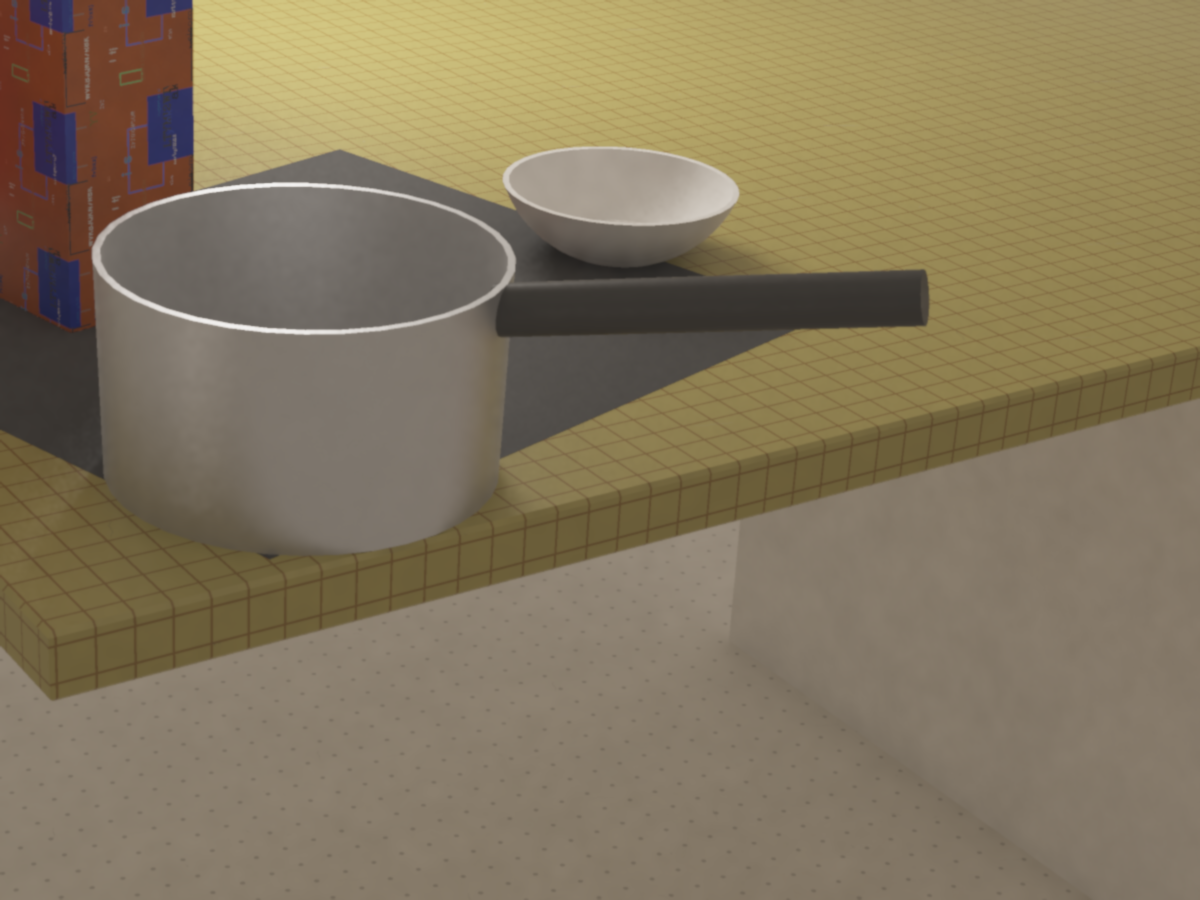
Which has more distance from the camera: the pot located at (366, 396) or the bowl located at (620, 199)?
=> The bowl
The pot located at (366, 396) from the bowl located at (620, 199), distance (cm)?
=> ~42 centimetres
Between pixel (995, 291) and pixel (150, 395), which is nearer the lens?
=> Pixel (150, 395)
